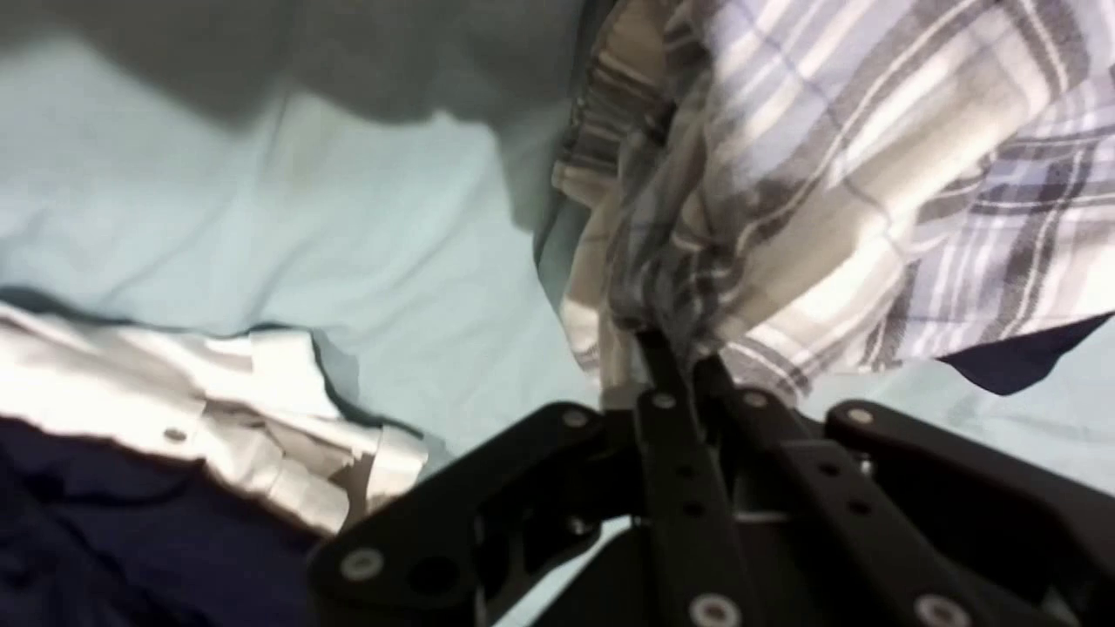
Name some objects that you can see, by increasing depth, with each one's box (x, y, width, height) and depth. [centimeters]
1. navy blue garment: [0, 418, 317, 209], 29.3 cm
2. white garment: [0, 303, 428, 231], 31.6 cm
3. navy blue garment: [941, 314, 171, 81], 33.9 cm

